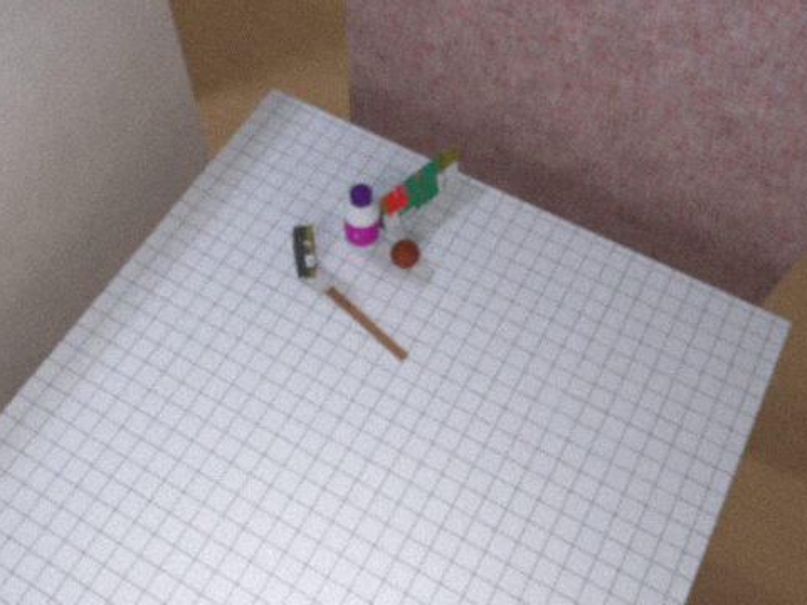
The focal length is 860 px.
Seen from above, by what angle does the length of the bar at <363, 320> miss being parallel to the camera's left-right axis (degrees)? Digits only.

44

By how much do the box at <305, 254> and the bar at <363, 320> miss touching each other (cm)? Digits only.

2.5

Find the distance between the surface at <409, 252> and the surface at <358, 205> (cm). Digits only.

9.5

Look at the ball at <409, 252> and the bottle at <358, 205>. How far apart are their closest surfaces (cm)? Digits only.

2.5

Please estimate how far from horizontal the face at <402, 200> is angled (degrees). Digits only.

76

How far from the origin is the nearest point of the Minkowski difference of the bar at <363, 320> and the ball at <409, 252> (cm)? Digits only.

7.8

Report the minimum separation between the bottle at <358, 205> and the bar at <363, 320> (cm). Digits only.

6.3

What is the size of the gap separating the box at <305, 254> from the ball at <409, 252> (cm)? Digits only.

10.0

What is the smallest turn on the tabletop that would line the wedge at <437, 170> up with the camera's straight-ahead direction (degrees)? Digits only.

44

